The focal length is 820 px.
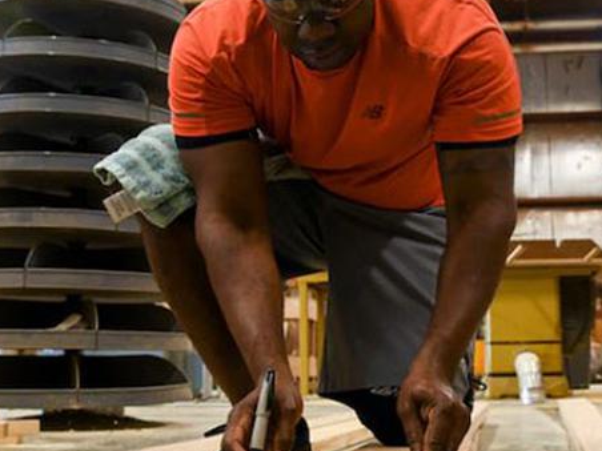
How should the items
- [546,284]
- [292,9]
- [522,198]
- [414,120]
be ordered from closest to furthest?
[292,9], [414,120], [546,284], [522,198]

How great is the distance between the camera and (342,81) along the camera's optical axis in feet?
4.84

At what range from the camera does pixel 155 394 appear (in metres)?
3.27

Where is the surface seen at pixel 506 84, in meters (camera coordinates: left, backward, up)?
(-0.37, -1.47, 0.26)

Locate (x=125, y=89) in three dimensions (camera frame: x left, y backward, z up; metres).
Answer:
(0.72, -3.53, 0.57)

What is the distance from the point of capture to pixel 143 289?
327 centimetres

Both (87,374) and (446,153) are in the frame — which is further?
(87,374)

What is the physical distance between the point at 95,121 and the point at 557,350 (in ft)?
11.4

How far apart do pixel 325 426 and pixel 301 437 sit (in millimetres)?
1007

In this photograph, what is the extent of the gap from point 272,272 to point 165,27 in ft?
7.70

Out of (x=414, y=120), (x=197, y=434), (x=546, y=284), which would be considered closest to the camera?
(x=414, y=120)

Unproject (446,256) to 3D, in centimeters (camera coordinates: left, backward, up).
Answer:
(-26, -143, -5)

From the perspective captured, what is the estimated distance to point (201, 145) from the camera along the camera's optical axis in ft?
5.18

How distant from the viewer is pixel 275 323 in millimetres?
1429

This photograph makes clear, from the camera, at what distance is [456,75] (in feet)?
4.77

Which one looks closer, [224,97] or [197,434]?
[224,97]

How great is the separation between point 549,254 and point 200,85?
4.04m

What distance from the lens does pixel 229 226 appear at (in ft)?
5.02

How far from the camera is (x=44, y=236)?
339 cm

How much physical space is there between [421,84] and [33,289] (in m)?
2.19

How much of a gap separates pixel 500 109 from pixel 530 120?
10.8 metres

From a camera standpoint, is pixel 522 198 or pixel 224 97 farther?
pixel 522 198

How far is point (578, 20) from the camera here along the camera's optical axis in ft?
33.6
